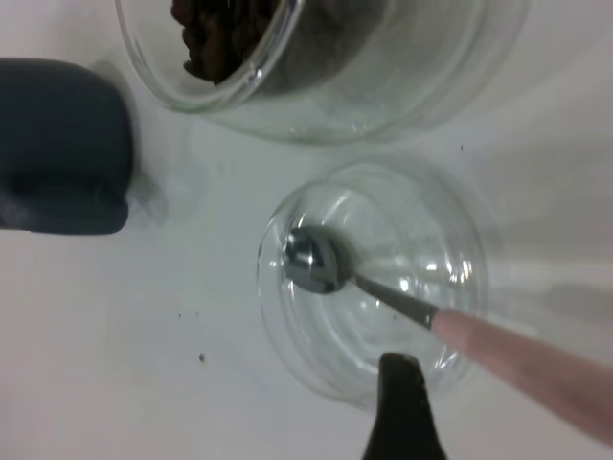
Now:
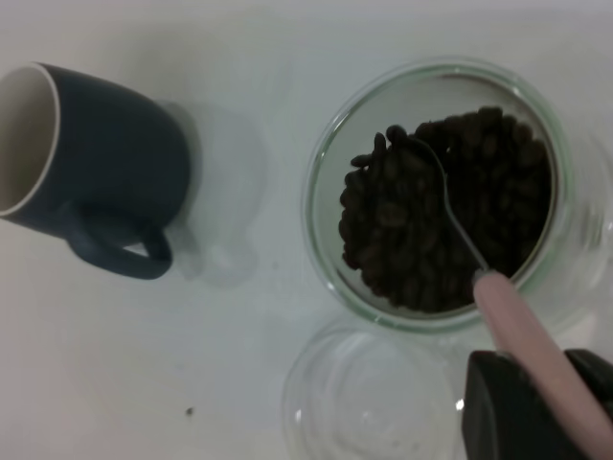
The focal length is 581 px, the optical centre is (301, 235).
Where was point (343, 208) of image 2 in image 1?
[181, 27]
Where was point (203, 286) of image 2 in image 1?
[175, 223]
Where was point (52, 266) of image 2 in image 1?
[68, 274]
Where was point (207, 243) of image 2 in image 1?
[164, 179]
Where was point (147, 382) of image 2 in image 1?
[165, 343]
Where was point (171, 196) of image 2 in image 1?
[113, 146]
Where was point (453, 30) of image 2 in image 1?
out of view
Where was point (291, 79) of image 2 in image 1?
out of view
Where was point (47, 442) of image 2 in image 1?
[114, 440]
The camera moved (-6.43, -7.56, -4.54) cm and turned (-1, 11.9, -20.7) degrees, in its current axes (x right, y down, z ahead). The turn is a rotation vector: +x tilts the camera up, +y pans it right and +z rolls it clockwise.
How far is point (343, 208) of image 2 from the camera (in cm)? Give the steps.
Match in image 1: (181, 27)
Lens distortion: small
With the camera's turn undone = (181, 27) rotated by (1, -11.9, 20.7) degrees = (140, -49)
Parallax in y = -49 - 208 = -257 px
Pixels from centre = -49 - 235 = -284 px
Depth = (focal length * move down - pixels from centre * move ahead) / parallax = (581 * (-7.56) - (-284) * (-4.54)) / (-257) = (-4392.36 - 1289.36) / (-257) = -5681.72 / (-257) = 22.1 cm
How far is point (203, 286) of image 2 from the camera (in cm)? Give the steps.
Match in image 1: (175, 223)
Lens distortion: small
With the camera's turn undone = (175, 223) rotated by (1, -11.9, 20.7) degrees = (59, 142)
Parallax in x = 59 - 203 = -144 px
Pixels from centre = 59 - 301 = -242 px
Depth = (focal length * move right - pixels from centre * move ahead) / parallax = (581 * (-6.43) - (-242) * (-4.54)) / (-144) = (-3735.83 - 1098.68) / (-144) = -4834.51 / (-144) = 33.6 cm
